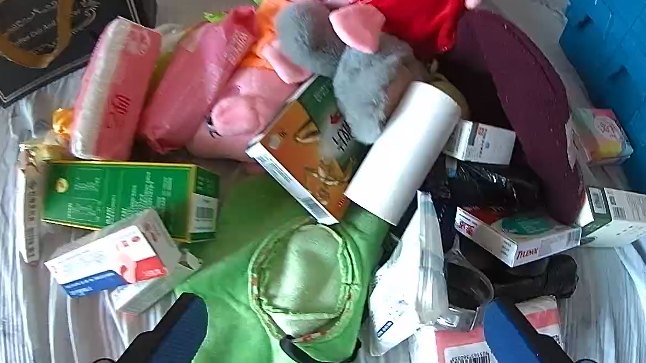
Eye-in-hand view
(1) What's the grasp width for the white roll?
Solution: I'd estimate 42 millimetres.
(2) Give the 3D distance separating the long green box located at x=86, y=194 and the green cloth located at x=277, y=274.
Solution: ~167 millimetres
(3) The white roll, length end to end?
Solution: 100 millimetres or so.
(4) what is distance of the green cloth located at x=277, y=274 to the camera
Solution: Roughly 248 millimetres from the viewpoint.
